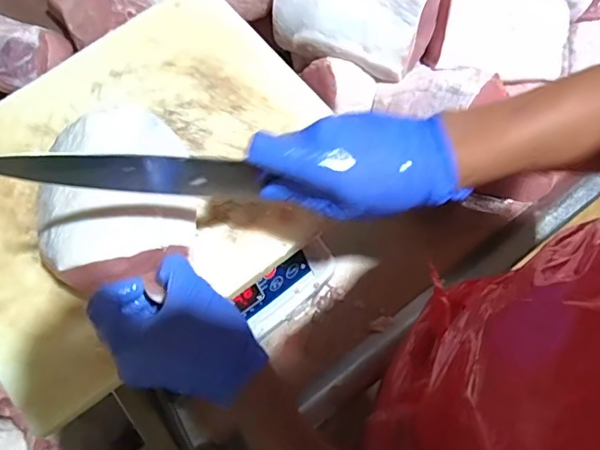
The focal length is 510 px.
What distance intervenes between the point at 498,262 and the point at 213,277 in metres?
0.388

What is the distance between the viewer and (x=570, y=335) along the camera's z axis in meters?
0.223

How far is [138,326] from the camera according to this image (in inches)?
13.29

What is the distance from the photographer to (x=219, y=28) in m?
0.535

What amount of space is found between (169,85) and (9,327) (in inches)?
10.78

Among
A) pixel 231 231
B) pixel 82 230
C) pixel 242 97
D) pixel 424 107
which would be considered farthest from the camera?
pixel 424 107

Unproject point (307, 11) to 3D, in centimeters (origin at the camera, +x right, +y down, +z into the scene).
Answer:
(0.7, -24.7, 61.0)

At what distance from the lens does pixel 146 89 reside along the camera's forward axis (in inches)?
20.26

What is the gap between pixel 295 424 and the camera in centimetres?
35.0

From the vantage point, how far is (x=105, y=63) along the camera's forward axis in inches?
20.62

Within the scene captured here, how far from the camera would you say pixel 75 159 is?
28.5cm

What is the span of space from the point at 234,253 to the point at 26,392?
0.203 metres

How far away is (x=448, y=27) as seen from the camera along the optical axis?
0.600m

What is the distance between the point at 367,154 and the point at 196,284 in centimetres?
15.1

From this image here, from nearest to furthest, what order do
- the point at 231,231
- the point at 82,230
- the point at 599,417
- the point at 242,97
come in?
the point at 599,417, the point at 82,230, the point at 231,231, the point at 242,97

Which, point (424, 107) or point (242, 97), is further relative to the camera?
point (424, 107)

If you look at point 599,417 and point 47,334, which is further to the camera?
point 47,334

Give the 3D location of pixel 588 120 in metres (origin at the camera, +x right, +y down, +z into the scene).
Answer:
(0.184, -0.066, 0.340)

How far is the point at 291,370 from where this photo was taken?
0.578 m

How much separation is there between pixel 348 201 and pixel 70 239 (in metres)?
0.211

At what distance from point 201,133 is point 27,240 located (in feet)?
0.621

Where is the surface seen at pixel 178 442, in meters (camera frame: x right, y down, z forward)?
(-0.130, 0.232, 0.523)

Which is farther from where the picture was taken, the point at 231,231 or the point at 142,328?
the point at 231,231
